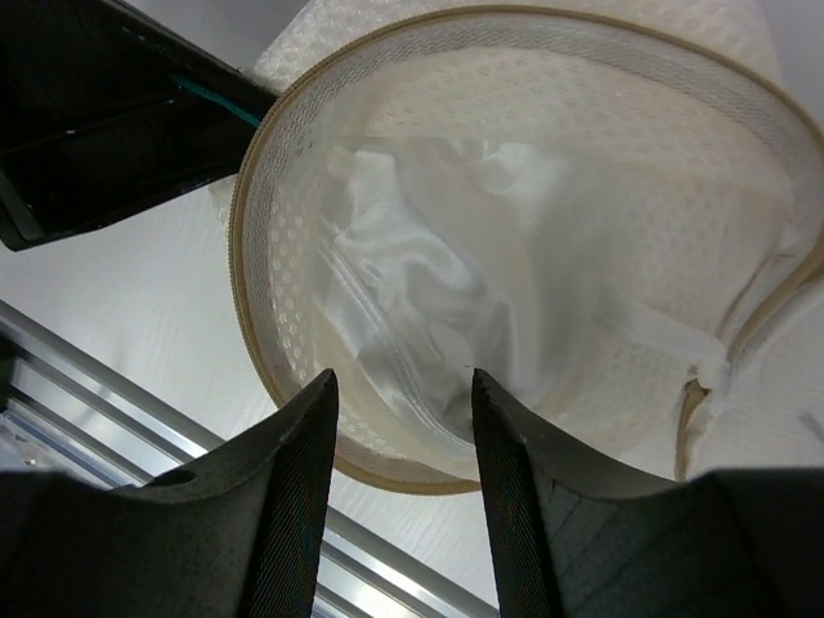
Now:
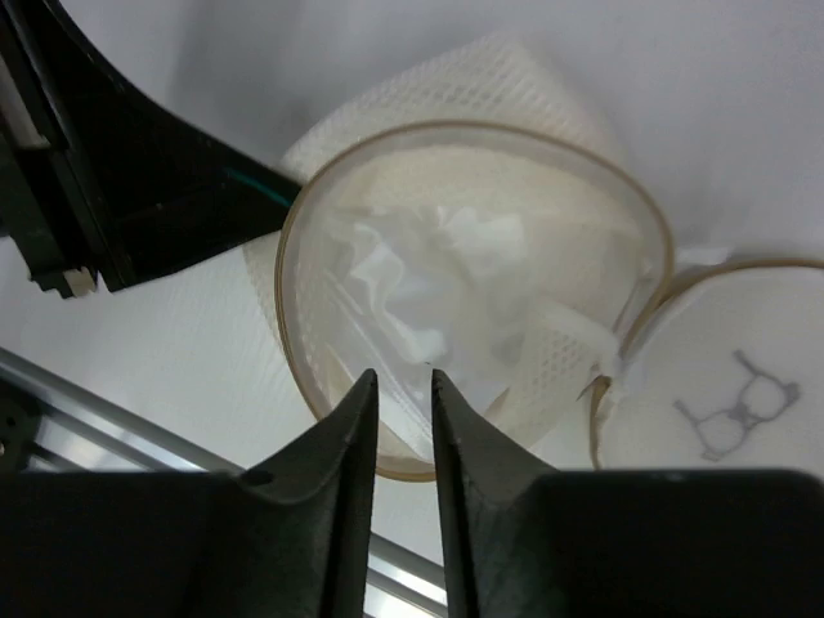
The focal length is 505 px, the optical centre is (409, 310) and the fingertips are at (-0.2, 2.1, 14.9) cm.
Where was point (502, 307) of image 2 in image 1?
[561, 287]
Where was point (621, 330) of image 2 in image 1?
[732, 323]
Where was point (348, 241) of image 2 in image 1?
[345, 183]
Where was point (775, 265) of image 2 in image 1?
out of view
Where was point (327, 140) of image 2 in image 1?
[319, 36]
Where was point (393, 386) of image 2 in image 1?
[405, 378]
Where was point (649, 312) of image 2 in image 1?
[781, 296]
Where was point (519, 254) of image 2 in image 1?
[595, 217]
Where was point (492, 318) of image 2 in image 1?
[545, 302]
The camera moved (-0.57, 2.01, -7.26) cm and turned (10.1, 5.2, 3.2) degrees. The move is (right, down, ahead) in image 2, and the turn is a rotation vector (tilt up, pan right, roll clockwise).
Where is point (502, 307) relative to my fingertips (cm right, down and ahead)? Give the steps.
Match in image 1: (561, 287)
Lens distortion: small
Without the rotation = (561, 287) rotated by (-10.1, -5.2, -3.2) degrees = (514, 369)
Shift in y = 369 - 307 = 62 px
Pixels from centre = 369 - 310 = 59 px
Depth = (focal length * move down - pixels from centre * move ahead) / shift = (505 * 2.01 - 59 * (-7.26)) / 62 = (1015.05 - (-428.34)) / 62 = 1443.39 / 62 = 23.3 cm
Right of the camera = (x - centre x) * depth / focal length = (502 - 409) * 23.3 / 505 = 4.3 cm
Down from the camera = (y - centre y) * depth / focal length = (307 - 310) * 23.3 / 505 = -0.1 cm
Offset = (right, down, depth) - fingertips = (4.3, -0.1, 23.3) - (-0.2, 2.1, 14.9) = (4.5, -2.2, 8.4) cm
Between the fingers? no
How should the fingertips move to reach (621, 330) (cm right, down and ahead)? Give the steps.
Match in image 1: (732, 323)
Lens distortion: small
Without the rotation = (732, 323) rotated by (-10.1, -5.2, -3.2) degrees = (678, 394)
Shift in y = 394 - 330 = 64 px
Pixels from centre = 394 - 310 = 84 px
Depth = (focal length * move down - pixels from centre * move ahead) / shift = (505 * 2.01 - 84 * (-7.26)) / 64 = (1015.05 - (-609.84)) / 64 = 1624.89 / 64 = 25.4 cm
Right of the camera = (x - centre x) * depth / focal length = (621 - 409) * 25.4 / 505 = 10.7 cm
Down from the camera = (y - centre y) * depth / focal length = (330 - 310) * 25.4 / 505 = 1.0 cm
Offset = (right, down, depth) - fingertips = (10.7, 1.0, 25.4) - (-0.2, 2.1, 14.9) = (10.9, -1.1, 10.5) cm
Between the fingers? no
